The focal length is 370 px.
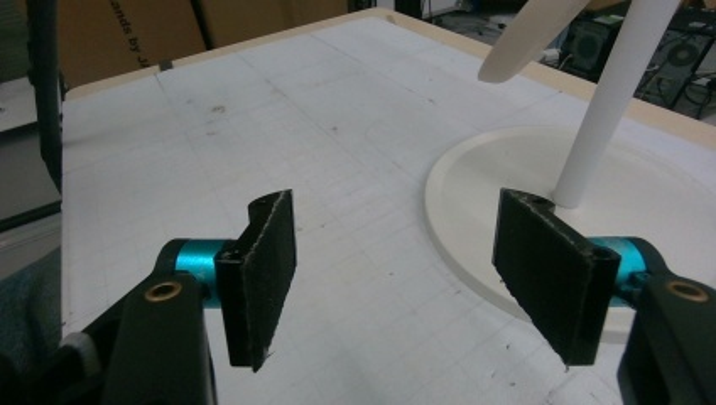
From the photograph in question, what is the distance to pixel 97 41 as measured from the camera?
165.3 centimetres

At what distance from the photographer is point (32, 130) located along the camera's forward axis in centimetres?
184.6

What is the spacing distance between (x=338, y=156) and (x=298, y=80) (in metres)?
0.19

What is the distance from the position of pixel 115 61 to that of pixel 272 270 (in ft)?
6.94

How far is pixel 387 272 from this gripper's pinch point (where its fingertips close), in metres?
0.14

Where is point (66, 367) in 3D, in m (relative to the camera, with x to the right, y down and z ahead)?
(-0.047, 0.027, 0.058)

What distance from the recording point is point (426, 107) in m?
0.41

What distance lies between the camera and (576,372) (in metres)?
0.19

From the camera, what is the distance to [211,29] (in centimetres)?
181.5

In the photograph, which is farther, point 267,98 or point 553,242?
point 267,98

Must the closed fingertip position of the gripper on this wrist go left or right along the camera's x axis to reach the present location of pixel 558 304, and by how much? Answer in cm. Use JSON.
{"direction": "right", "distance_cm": 3.3}

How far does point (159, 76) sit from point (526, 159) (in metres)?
0.52

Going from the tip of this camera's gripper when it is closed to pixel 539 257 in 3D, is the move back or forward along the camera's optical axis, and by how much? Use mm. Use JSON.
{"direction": "back", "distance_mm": 30}

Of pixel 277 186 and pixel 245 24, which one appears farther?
pixel 245 24

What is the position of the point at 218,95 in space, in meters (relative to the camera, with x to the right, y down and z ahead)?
(-0.180, -0.139, 0.476)

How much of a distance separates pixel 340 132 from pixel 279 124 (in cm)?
7.4

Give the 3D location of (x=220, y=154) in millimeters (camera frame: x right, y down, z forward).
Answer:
(-139, -48, 371)

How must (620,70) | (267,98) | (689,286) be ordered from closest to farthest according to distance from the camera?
1. (689,286)
2. (620,70)
3. (267,98)

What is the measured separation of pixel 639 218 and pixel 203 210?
33.0cm

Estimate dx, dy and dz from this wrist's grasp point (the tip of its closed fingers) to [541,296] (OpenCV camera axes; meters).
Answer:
(0.032, 0.015, -0.030)

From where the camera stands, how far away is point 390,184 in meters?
0.32

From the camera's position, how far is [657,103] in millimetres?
1552

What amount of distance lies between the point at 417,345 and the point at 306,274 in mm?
88

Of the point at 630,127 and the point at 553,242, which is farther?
the point at 630,127

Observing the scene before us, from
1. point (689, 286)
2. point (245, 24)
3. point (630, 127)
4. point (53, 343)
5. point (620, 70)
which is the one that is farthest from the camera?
point (245, 24)

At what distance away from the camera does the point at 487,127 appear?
0.37 m

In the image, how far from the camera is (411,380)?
7.68 inches
